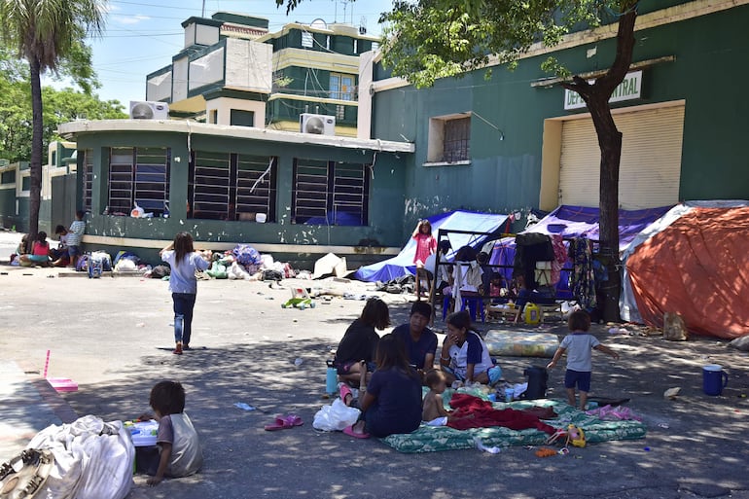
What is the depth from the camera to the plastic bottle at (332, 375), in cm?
819.5
